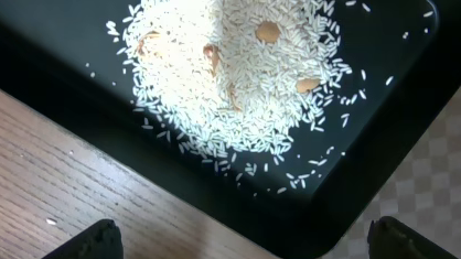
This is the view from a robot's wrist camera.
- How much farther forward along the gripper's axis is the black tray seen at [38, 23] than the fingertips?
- 13.6 cm
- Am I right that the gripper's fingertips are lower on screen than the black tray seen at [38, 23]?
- Yes
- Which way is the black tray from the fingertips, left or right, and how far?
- Left 11.9 cm
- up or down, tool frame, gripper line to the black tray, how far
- Up 2.7 cm
